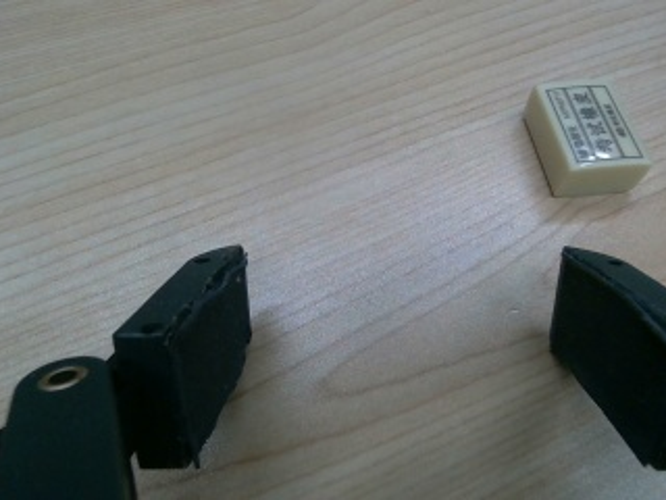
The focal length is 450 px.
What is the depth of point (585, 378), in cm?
8.6
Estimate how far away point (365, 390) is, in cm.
10.0
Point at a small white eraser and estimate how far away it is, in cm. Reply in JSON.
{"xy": [590, 148], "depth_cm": 11.7}
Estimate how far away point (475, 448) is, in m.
0.10
